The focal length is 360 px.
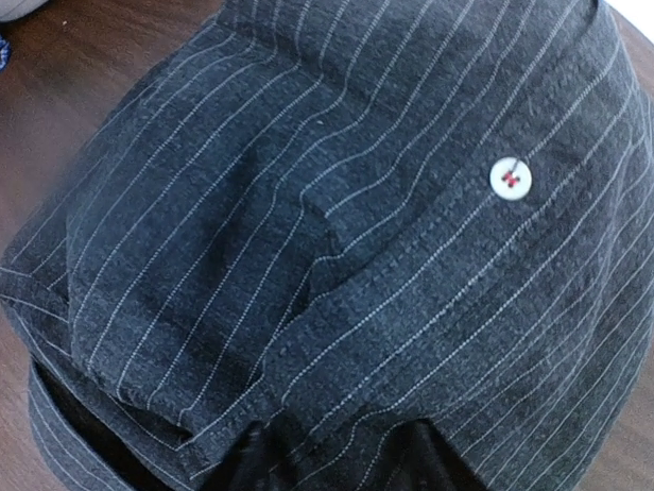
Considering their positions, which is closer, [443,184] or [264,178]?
[443,184]

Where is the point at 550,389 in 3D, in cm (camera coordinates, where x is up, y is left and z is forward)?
(-4.9, -7.7, 10.0)

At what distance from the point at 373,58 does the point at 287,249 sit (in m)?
0.07

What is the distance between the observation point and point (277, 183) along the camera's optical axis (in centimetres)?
11.9

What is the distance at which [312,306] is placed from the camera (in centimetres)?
9.2

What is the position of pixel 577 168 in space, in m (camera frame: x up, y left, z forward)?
(0.021, -0.066, 0.078)

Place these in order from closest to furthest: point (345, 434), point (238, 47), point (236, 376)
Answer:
point (345, 434) → point (236, 376) → point (238, 47)

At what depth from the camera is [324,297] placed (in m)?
0.09

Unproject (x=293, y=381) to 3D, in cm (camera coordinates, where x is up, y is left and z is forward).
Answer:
(-3.4, 0.8, 8.5)

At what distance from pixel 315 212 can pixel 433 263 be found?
0.04 metres

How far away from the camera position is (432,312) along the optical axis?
88 millimetres

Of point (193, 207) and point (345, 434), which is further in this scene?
point (193, 207)

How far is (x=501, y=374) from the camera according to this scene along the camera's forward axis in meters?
0.09

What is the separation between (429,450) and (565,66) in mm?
106

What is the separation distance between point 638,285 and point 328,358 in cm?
12.5

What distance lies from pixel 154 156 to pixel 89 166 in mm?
51

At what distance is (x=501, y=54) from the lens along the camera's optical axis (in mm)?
89

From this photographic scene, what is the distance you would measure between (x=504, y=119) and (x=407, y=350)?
2.70 inches

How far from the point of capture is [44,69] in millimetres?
158

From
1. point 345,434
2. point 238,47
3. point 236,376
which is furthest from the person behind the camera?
point 238,47

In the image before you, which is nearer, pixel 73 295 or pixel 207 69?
pixel 73 295

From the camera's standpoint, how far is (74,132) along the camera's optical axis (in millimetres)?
149

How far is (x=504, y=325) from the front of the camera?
0.08m
